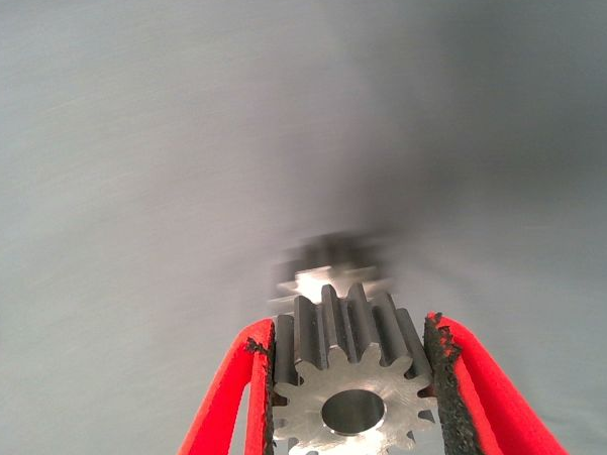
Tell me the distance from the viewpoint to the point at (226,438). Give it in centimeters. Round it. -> 7
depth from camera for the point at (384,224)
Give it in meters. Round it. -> 0.18
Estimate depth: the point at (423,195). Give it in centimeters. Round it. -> 17
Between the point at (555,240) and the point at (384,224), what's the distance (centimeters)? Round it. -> 8
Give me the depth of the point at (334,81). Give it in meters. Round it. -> 0.15
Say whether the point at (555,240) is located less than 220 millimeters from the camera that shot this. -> yes
